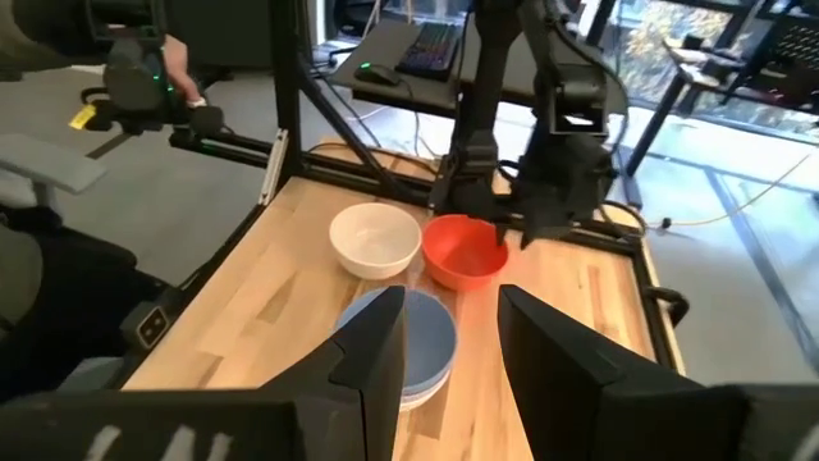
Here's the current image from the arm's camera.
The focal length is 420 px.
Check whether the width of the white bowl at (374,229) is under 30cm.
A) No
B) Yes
B

